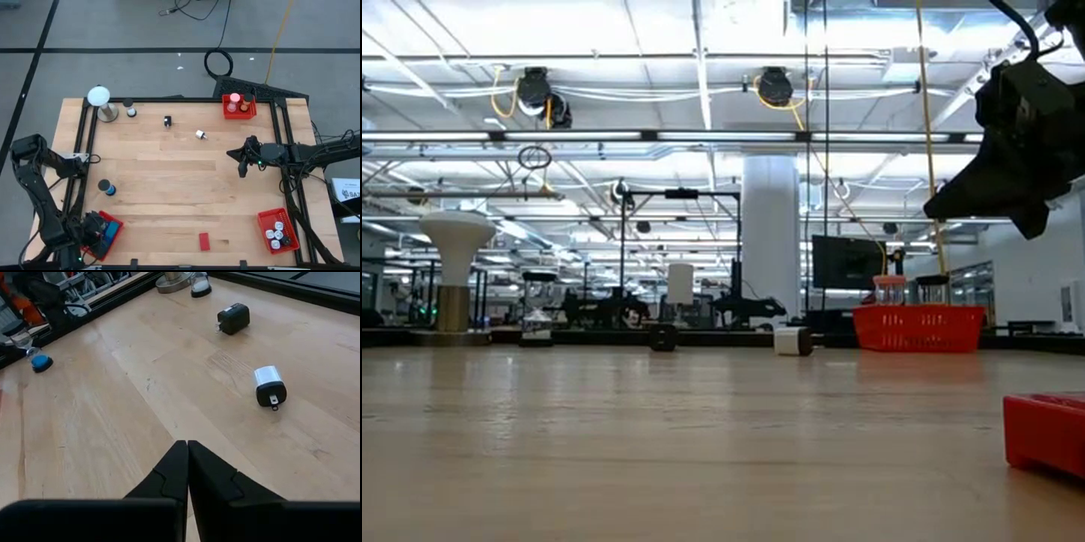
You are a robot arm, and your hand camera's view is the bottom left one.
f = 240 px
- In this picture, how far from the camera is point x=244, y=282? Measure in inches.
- Its depth is about 19.7 in.
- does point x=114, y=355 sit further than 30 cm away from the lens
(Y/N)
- Y.
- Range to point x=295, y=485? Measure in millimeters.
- Approximately 211 mm.
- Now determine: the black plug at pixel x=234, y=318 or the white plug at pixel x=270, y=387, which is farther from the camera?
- I think the black plug.
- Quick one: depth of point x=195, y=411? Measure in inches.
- Point x=195, y=411 sits about 11.8 in away.
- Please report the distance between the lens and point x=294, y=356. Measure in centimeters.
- Looks like 32.0 cm.
